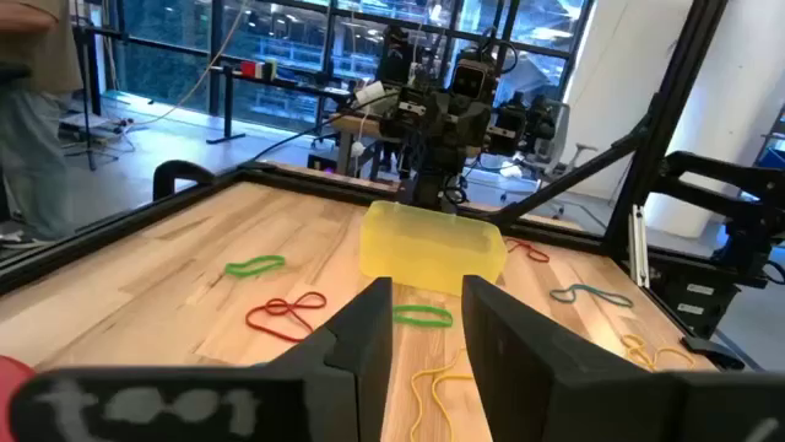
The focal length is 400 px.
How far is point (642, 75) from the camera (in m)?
3.643
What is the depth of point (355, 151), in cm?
229.5
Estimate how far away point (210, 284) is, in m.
0.430
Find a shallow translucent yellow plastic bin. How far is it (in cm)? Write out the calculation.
Pixel: (426, 247)
Edges: (361, 235), (503, 265)
Size in pixels = √((503 - 361)² + (265 - 235)²) = 145 px
Real size ≈ 17.8 cm
Depth = focal length × real size / size in pixels = 400 × 17.8 / 145 = 49.1 cm
